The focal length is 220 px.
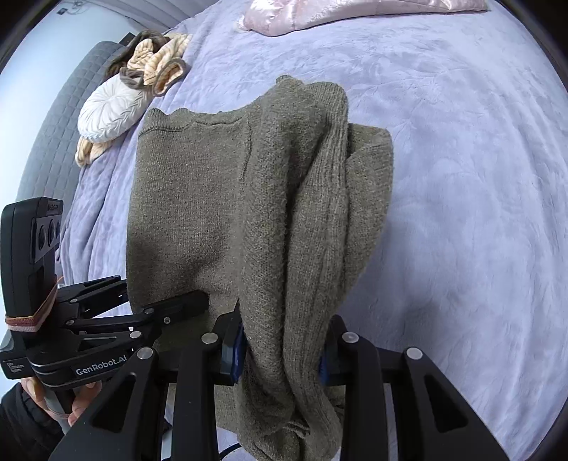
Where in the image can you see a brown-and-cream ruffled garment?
(156, 64)

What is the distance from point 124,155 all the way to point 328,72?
715mm

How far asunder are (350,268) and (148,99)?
32.34 inches

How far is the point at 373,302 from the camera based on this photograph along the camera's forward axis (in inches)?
6.75

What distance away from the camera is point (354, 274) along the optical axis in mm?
82

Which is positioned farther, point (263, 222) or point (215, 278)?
point (215, 278)

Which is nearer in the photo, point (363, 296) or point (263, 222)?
point (263, 222)

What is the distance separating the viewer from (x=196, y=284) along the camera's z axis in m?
0.149

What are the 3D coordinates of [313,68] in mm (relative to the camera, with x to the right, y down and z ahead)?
(50, -245, 234)

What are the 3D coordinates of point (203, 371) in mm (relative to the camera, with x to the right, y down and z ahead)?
(-25, 44, 61)

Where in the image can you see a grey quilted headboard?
(53,141)

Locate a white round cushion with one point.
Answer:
[109,106]

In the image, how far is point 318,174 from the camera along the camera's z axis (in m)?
0.078

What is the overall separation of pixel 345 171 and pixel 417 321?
0.152m

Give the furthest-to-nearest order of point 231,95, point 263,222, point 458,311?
point 231,95 → point 458,311 → point 263,222

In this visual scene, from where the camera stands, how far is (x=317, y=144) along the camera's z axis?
78mm

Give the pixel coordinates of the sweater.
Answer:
[220,198]

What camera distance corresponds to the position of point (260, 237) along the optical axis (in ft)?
0.255

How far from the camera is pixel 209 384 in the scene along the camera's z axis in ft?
0.196

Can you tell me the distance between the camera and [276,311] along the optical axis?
80mm

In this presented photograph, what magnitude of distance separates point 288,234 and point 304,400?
0.263 ft
